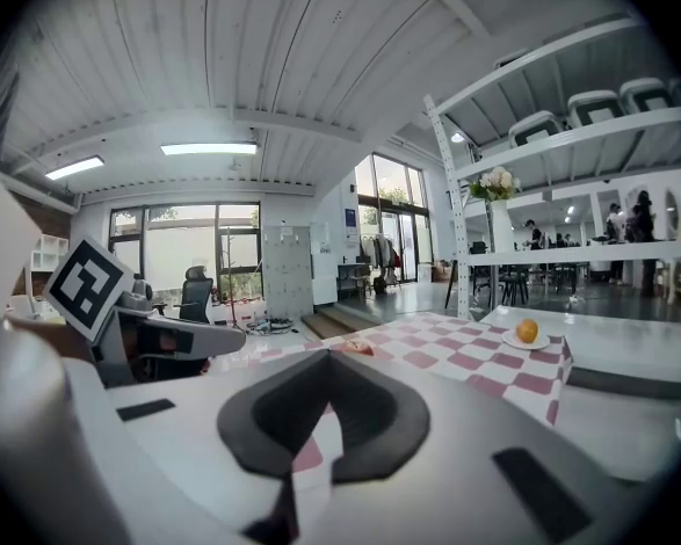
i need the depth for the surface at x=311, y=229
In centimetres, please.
345.5 centimetres
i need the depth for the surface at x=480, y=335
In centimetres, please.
47.9 centimetres
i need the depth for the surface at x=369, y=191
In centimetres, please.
475.0 centimetres
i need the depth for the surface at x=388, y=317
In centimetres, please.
237.0 centimetres
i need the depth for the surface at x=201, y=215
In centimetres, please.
288.8 centimetres
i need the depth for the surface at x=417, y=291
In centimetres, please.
399.8 centimetres
